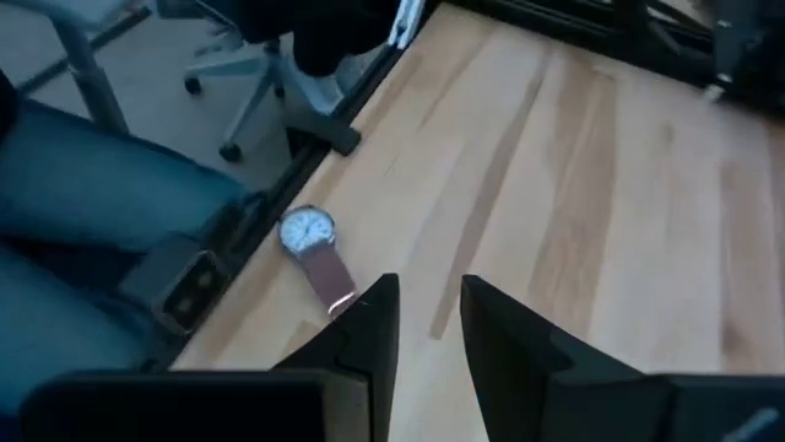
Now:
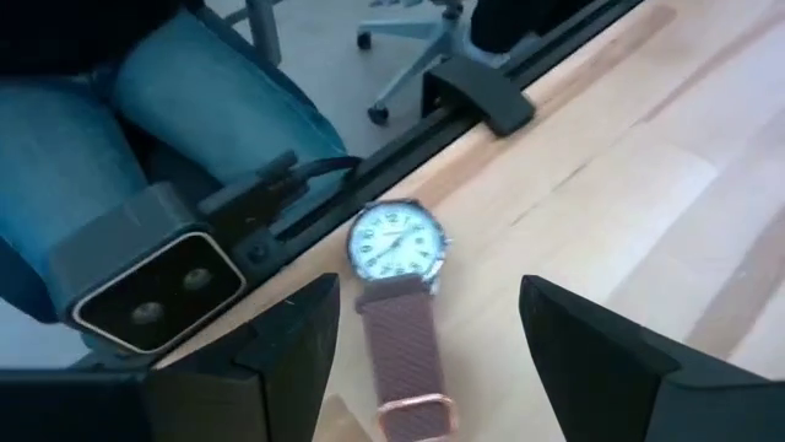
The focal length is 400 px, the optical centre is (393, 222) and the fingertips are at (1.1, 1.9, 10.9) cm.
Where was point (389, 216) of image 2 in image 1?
[298, 218]
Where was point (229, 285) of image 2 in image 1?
[221, 280]
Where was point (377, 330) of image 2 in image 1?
[312, 273]
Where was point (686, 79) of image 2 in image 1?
[438, 94]
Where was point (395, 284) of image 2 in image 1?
[313, 250]
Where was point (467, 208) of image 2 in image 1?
[340, 200]
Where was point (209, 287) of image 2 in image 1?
[211, 283]
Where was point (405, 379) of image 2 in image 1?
[336, 291]
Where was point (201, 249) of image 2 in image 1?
[205, 261]
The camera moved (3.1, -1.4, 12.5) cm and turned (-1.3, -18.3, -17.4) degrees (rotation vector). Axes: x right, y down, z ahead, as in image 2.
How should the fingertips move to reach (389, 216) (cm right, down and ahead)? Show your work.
In image 1: (298, 218)
Lens distortion: small
With the camera's turn undone = (298, 218) rotated by (1.3, 18.3, 17.4) degrees = (432, 201)
Shift in x = 432 - 389 = 43 px
Pixels from centre = 432 - 393 = 39 px
Depth = (focal length * move right - pixels from centre * move ahead) / shift = (400 * 3.1 - 39 * 12.5) / 43 = (1240 - 487.5) / 43 = 752.5 / 43 = 17.5 cm
Right of the camera = (x - centre x) * depth / focal length = (389 - 393) * 17.5 / 400 = -0.2 cm
Down from the camera = (y - centre y) * depth / focal length = (216 - 222) * 17.5 / 400 = -0.3 cm
Offset = (right, down, depth) - fingertips = (-0.2, -0.3, 17.5) - (1.1, 1.9, 10.9) = (-1.3, -2.2, 6.6) cm
Is that point where the fingertips would close? no
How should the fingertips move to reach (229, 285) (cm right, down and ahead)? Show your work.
In image 1: (221, 280)
Lens distortion: small
With the camera's turn undone = (221, 280) rotated by (1.3, 18.3, 17.4) degrees = (350, 235)
Shift in x = 350 - 229 = 121 px
Pixels from centre = 350 - 393 = -43 px
Depth = (focal length * move right - pixels from centre * move ahead) / shift = (400 * 3.1 - (-43) * 12.5) / 121 = (1240 - (-537.5)) / 121 = 1777.5 / 121 = 14.7 cm
Right of the camera = (x - centre x) * depth / focal length = (229 - 393) * 14.7 / 400 = -6.0 cm
Down from the camera = (y - centre y) * depth / focal length = (285 - 222) * 14.7 / 400 = 2.3 cm
Offset = (right, down, depth) - fingertips = (-6.0, 2.3, 14.7) - (1.1, 1.9, 10.9) = (-7.1, 0.4, 3.8) cm
Is that point where the fingertips would close? no
